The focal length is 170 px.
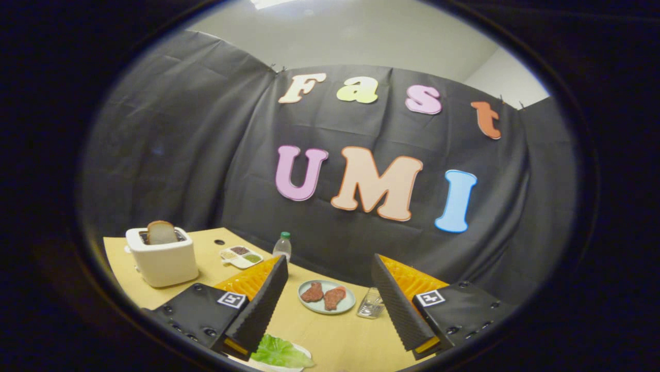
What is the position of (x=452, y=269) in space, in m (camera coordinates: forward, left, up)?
(0.486, -0.478, -0.359)

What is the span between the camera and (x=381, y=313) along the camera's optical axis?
0.387 m

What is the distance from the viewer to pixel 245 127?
87.3 cm

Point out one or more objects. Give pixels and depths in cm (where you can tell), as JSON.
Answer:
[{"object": "small bottle", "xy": [282, 246], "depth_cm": 51.7}, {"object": "divided sauce dish", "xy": [241, 257], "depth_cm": 56.7}, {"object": "white toaster", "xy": [162, 261]}, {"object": "clear glass", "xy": [371, 305]}, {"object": "pale plate", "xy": [350, 305], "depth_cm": 44.2}]

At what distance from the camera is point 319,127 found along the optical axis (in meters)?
0.706

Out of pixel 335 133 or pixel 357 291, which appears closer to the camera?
pixel 357 291

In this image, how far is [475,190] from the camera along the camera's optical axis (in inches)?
18.97

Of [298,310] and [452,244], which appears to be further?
[452,244]

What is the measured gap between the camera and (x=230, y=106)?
744mm

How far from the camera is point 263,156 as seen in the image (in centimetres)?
81.3

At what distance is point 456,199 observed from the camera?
513 mm

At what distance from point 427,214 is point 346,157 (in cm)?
40.4

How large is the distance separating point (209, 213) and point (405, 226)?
41.05 inches

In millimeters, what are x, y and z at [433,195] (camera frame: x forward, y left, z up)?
(549, -369, -13)

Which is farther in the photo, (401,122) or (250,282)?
(401,122)

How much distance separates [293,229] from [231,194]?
0.462 metres

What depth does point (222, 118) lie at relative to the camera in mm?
733

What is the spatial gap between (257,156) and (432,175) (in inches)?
33.22
